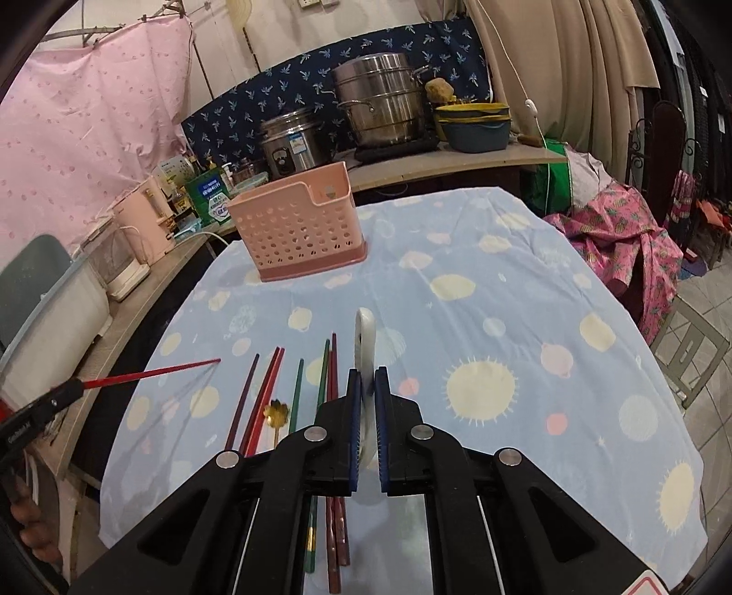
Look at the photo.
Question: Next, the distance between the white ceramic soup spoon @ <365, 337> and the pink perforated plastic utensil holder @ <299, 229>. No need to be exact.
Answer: approx. 0.32 meters

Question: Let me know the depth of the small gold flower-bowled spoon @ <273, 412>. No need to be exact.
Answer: approx. 0.25 meters

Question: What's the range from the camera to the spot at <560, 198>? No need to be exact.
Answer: approx. 0.71 meters

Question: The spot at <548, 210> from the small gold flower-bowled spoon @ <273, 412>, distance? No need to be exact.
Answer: approx. 0.97 meters

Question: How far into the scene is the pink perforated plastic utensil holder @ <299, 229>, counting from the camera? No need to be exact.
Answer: approx. 0.39 meters

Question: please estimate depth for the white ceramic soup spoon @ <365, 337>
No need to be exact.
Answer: approx. 0.12 meters

